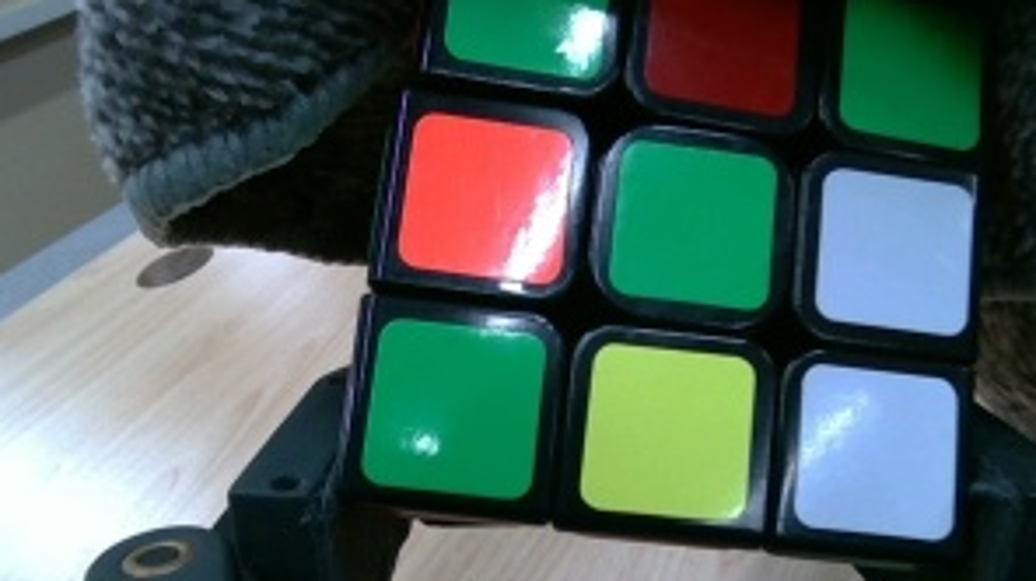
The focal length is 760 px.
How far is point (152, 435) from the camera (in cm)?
33.2
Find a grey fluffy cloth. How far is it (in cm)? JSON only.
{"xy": [239, 71], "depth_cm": 8.9}
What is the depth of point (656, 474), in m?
0.075
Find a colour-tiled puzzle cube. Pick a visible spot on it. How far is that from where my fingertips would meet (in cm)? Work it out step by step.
Where the fingertips would meet: at (612, 412), depth ≈ 11.2 cm
Colour-tiled puzzle cube: at (666, 334), depth ≈ 7.6 cm
Forward = object depth − fingertip depth = 7.6 − 11.2 = -3.6 cm
Right of the fingertips ≈ 0.2 cm
Down from the fingertips ≈ -0.8 cm
Straight-line distance = √(forward² + right² + down²) = √((-3.6)² + 0.2² + (-0.8)²) = 3.7 cm
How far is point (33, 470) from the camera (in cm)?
33.0
